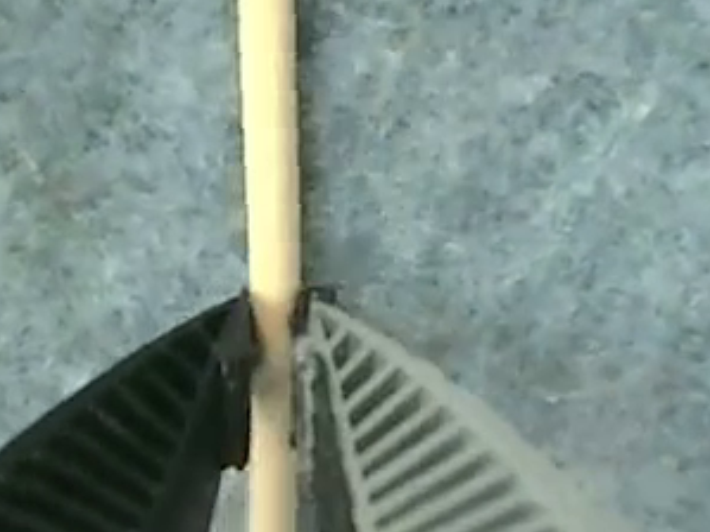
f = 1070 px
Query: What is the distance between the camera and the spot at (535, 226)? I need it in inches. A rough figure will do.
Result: 5
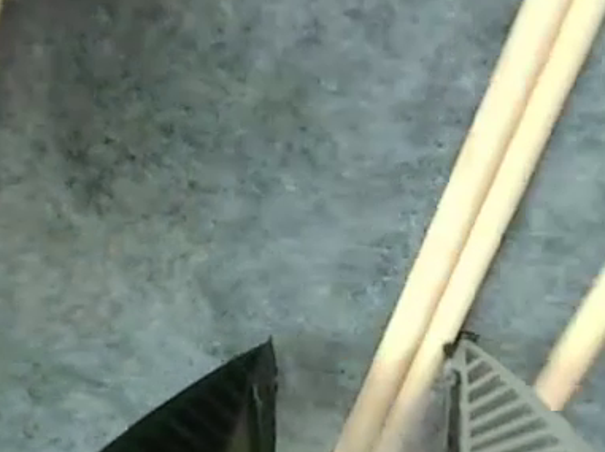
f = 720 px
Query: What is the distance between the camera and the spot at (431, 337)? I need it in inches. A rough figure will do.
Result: 5
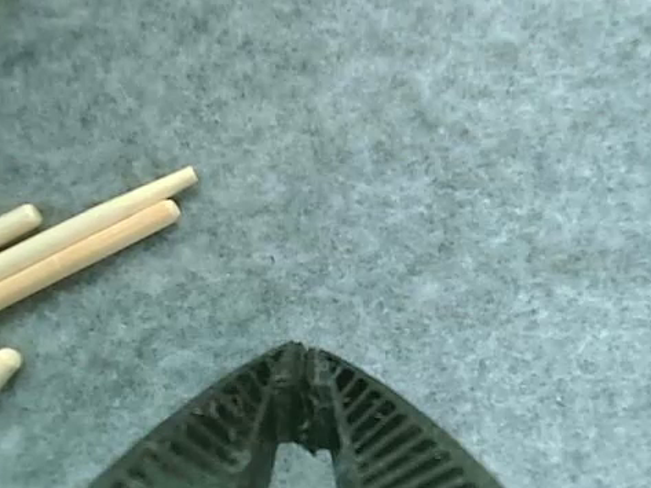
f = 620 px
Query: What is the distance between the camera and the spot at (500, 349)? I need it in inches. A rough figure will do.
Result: 5
